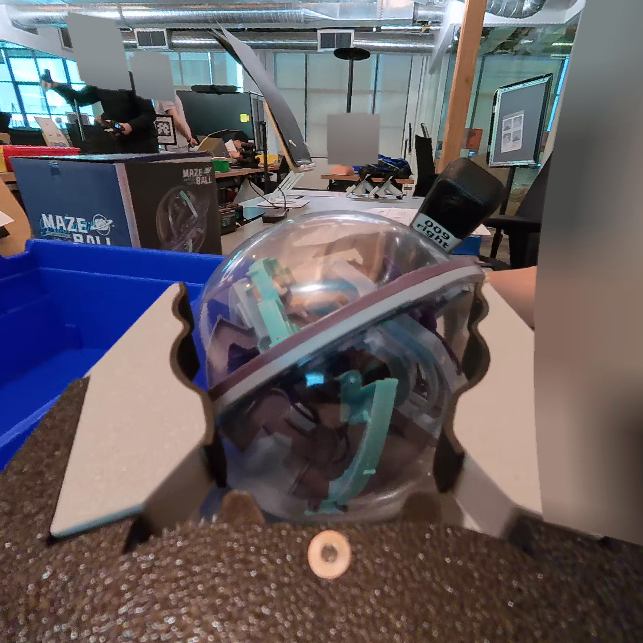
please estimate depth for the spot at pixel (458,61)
roughly 327.5 cm
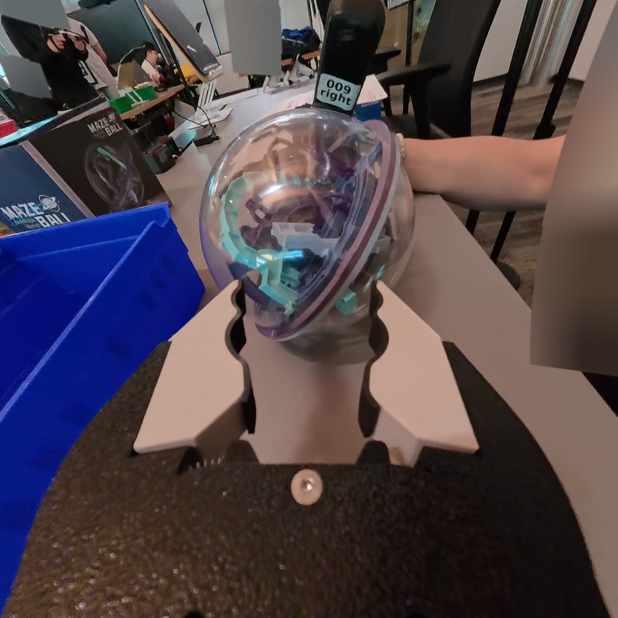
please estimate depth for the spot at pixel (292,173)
roughly 14.5 cm
